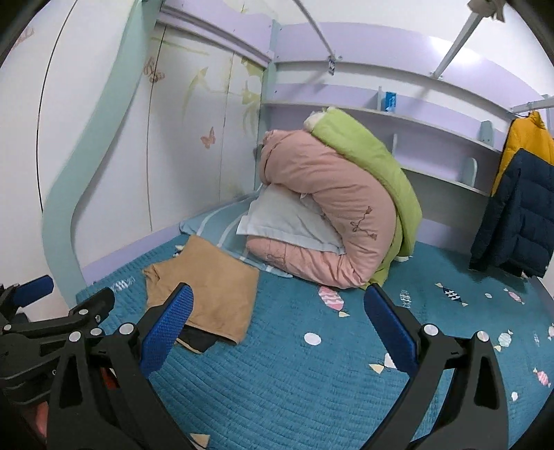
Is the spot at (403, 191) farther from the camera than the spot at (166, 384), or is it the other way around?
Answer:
spot at (403, 191)
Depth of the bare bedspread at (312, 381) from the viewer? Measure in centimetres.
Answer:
34.2
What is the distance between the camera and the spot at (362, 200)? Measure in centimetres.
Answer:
55.2
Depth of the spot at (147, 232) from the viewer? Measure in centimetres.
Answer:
65.8
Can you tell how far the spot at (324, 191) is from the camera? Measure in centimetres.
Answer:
59.8
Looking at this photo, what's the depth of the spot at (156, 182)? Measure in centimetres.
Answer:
64.6
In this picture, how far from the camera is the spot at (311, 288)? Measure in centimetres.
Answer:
62.6
